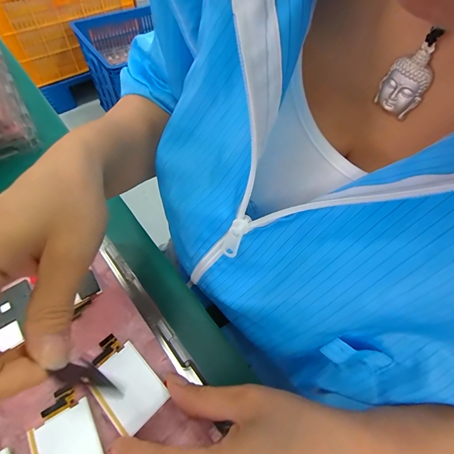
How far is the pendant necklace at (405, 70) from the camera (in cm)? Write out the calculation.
Opposite edges: (443, 29), (386, 111)
Physical size ≈ 4.8 cm
Size in the image = √((443 − 386)² + (111 − 29)²) = 100 px
Focal length ≈ 300 px
Depth = focal length × physical size ÷ size in the image = 300 × 4.8 ÷ 100 = 14.4 cm
